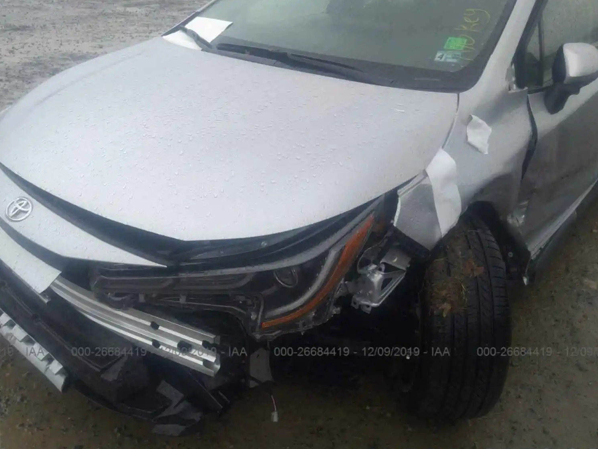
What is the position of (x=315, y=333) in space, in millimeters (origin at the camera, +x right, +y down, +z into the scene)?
(51, 358, 1871)

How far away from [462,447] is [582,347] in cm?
89

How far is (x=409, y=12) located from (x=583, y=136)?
1.01 metres

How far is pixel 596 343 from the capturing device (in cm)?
269

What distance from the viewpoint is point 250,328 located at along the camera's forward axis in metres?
1.63

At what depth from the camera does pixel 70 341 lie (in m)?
1.73

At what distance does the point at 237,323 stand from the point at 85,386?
55 centimetres

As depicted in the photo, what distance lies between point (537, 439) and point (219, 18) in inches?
91.5

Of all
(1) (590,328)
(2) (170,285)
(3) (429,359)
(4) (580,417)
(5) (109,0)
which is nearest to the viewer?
(2) (170,285)

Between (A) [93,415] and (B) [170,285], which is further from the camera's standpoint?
(A) [93,415]

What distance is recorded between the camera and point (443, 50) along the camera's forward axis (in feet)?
7.28

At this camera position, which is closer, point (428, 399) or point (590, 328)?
point (428, 399)

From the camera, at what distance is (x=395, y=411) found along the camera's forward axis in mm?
2255

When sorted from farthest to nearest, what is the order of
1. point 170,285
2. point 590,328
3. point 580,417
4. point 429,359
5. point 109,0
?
1. point 109,0
2. point 590,328
3. point 580,417
4. point 429,359
5. point 170,285

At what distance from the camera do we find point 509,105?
2123 millimetres

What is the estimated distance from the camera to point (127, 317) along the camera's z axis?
1.66m

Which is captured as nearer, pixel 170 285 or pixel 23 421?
pixel 170 285

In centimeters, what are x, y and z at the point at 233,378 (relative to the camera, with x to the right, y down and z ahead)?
(-20, 47, 173)

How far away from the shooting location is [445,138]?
185cm

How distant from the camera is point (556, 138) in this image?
239 centimetres

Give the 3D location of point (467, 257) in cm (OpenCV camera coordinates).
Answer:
(57, 11, 196)

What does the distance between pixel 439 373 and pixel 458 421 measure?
0.41 metres

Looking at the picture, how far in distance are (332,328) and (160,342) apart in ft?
1.91
